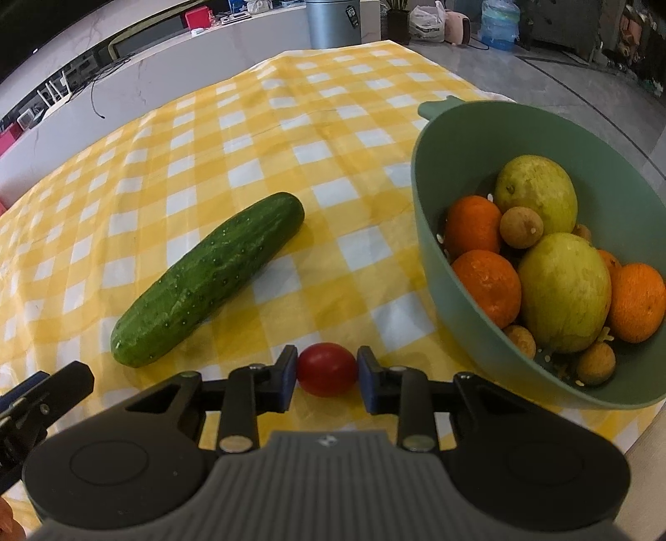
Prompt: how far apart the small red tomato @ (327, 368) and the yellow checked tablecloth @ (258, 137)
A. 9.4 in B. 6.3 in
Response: A

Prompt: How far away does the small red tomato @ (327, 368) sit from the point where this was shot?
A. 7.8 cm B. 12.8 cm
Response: B

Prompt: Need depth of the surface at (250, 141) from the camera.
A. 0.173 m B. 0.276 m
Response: B

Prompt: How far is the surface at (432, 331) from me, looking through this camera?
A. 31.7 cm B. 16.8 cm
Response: B

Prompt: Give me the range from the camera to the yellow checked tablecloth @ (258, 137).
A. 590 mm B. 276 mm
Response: B

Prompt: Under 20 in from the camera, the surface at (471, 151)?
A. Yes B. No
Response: A

